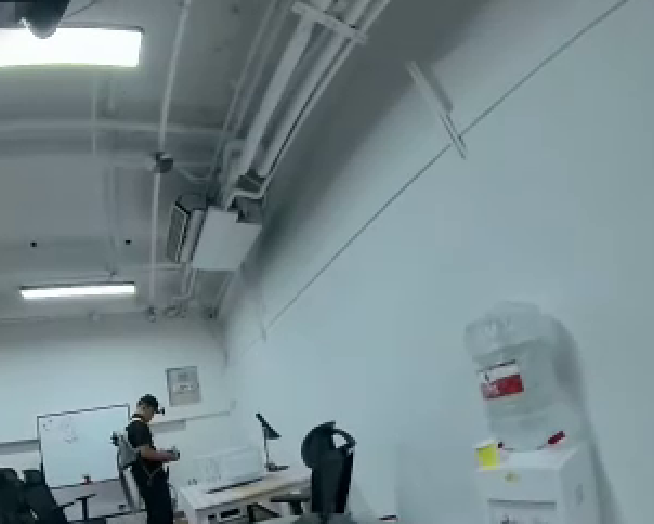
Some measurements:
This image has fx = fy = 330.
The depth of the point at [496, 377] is 900 mm.
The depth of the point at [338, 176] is 2263 mm.
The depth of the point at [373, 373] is 1803 mm.
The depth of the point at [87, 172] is 2545 mm.
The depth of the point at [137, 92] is 2230 mm.
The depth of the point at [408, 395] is 1549 mm.
